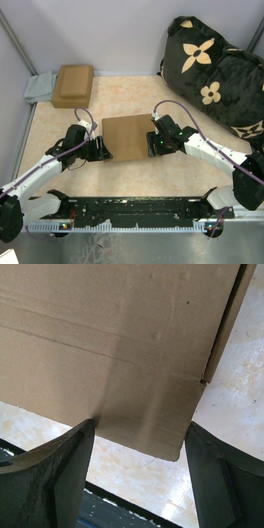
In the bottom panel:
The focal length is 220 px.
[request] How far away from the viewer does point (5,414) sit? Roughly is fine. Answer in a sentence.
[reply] That's 292 mm.
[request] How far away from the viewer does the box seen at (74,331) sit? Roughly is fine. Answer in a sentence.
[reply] That's 128 mm.
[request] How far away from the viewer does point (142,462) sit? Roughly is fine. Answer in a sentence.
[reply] That's 254 mm.
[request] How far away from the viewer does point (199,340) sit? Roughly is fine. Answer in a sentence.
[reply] That's 111 mm.
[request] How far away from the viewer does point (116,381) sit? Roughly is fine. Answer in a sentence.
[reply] That's 131 mm.
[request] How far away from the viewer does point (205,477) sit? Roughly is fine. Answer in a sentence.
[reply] That's 99 mm.
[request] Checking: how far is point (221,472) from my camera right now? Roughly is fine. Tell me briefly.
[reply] 79 mm or so.
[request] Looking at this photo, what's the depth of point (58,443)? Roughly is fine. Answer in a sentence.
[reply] I'd say 100 mm.
